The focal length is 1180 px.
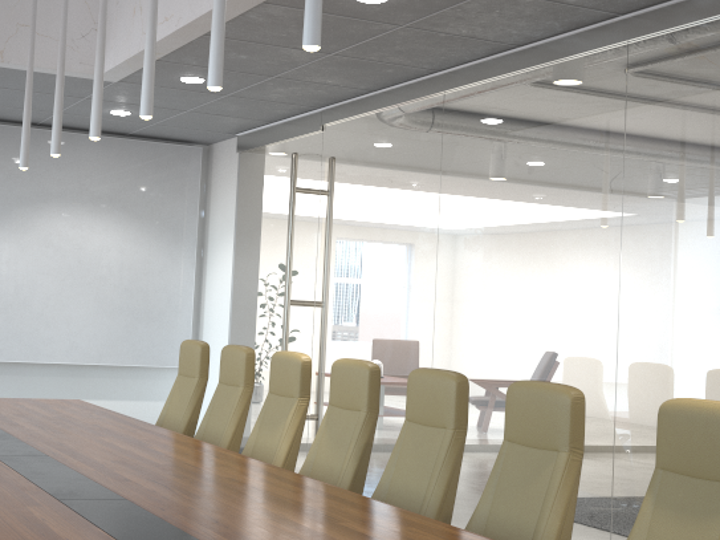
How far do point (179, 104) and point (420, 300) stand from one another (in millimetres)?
3234

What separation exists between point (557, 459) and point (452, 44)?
4050 mm

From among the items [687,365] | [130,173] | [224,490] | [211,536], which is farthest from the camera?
[130,173]

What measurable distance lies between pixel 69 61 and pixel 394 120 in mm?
2674

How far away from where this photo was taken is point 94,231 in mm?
12445

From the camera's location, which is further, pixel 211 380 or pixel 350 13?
pixel 211 380

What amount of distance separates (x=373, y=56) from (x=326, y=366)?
3.03 m

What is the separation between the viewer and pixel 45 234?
12.2 meters

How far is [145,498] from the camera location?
14.5 ft

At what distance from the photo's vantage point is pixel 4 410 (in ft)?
24.7

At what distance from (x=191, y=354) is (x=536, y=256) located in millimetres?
2467

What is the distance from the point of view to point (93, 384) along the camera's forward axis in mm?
12628

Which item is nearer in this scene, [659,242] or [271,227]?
[659,242]

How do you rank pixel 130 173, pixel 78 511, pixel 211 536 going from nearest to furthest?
pixel 211 536 < pixel 78 511 < pixel 130 173

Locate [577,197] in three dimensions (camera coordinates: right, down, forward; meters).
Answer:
(1.35, -0.46, 7.46)

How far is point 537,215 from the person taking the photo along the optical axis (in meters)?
7.81

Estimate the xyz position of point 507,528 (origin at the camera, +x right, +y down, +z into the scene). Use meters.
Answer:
(0.58, 1.02, 4.76)

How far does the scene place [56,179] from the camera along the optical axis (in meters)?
12.3

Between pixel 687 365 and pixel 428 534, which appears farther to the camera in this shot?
pixel 687 365

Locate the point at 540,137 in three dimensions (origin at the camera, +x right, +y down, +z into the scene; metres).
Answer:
(1.18, -0.87, 7.83)

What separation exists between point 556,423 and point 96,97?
3.75m

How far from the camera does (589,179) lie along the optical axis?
737cm

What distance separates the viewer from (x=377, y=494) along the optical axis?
5.61 metres
